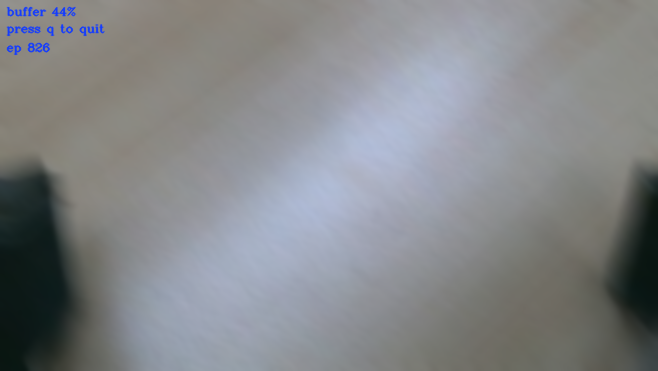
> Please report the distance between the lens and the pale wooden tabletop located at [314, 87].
11.6 cm.
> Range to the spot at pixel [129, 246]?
10.0 cm or so.
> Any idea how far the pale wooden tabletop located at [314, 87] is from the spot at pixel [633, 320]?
7.3 cm or so.
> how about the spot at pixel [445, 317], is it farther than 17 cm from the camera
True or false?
False.
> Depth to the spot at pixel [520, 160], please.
It's roughly 11.3 cm from the lens.
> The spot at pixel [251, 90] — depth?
The spot at pixel [251, 90] sits about 11.5 cm away.
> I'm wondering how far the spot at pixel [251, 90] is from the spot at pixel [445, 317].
About 5.8 cm, straight-line.
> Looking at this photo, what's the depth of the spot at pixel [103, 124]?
Roughly 10.9 cm from the viewpoint.
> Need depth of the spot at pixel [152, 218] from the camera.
Estimated at 10.2 cm.
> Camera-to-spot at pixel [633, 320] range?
About 10.2 cm.
